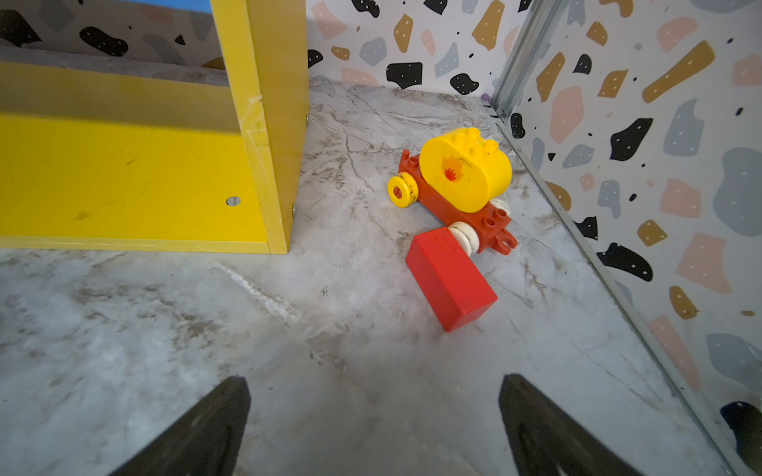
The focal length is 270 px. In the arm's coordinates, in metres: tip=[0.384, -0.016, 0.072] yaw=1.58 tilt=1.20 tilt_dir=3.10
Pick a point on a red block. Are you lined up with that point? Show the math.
Red block: pixel (458, 293)
Where the gripper would land if lowered vertically: (361, 421)
Gap right in the picture ≈ 0.054 m
Gap up in the picture ≈ 0.059 m
Picture right, in the arm's axes = (cos(yaw), sin(yaw)) = (cos(1.58), sin(1.58)) = (-0.009, 1.000)
Picture up, in the arm's axes = (-sin(yaw), cos(yaw)) = (-1.000, -0.009)
Move = gap right × picture right + gap up × picture up = 0.054 × (-0.009, 1.000) + 0.059 × (-1.000, -0.009) = (-0.059, 0.053) m
Goal = tip + move = (0.384, -0.016) + (-0.059, 0.053) = (0.325, 0.037) m
Length of the move = √((-0.059)² + 0.053²) = 0.079 m
Lined up (within 0.02 m)? 0.079 ≥ 0.02, so no
